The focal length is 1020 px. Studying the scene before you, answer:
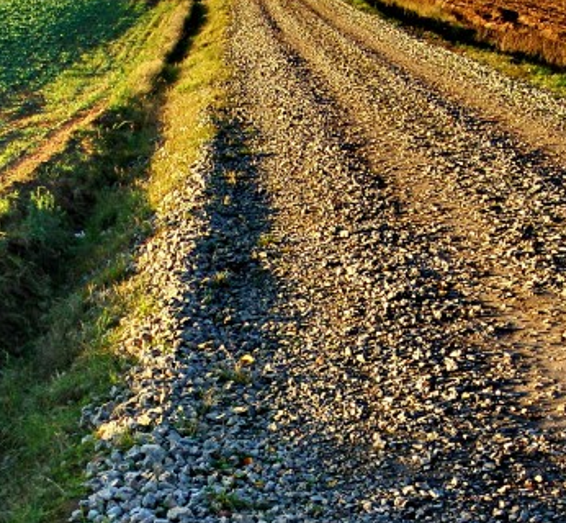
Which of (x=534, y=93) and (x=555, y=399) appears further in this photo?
(x=534, y=93)

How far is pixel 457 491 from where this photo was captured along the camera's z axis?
7349 millimetres

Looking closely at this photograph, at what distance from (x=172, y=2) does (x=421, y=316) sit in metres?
61.2

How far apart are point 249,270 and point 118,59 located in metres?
28.0

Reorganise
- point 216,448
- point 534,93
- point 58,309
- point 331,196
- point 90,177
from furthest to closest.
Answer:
point 534,93, point 90,177, point 331,196, point 58,309, point 216,448

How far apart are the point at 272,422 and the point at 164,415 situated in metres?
0.93

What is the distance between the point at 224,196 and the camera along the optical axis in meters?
16.2

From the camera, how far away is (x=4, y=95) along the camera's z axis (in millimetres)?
29392

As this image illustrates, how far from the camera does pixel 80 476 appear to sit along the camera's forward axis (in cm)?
833

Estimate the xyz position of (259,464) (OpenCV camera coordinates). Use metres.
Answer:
(-0.18, 1.61, 8.07)

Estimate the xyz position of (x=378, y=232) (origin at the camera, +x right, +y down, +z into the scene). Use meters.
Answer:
(1.28, -0.38, 13.57)

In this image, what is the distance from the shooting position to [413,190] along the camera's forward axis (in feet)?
51.2

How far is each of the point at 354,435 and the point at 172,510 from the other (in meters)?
1.73

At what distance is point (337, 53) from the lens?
3334 centimetres

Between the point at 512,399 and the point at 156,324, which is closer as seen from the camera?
the point at 512,399

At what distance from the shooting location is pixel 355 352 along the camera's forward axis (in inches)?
394

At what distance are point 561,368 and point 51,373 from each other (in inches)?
212

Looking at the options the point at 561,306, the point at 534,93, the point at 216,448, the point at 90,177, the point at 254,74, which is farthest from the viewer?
the point at 254,74

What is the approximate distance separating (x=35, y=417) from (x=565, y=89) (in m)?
17.2

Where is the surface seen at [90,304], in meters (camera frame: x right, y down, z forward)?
(-2.35, 0.53, 12.68)

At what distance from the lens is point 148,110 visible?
26751 mm

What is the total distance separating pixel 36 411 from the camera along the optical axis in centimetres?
1015
